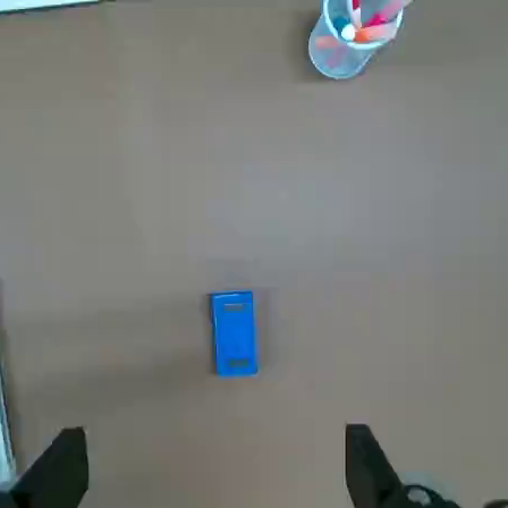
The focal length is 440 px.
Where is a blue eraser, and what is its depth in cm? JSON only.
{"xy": [231, 306], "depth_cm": 55.7}
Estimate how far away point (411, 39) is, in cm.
58.1
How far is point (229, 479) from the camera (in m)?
0.605
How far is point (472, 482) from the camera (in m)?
0.616
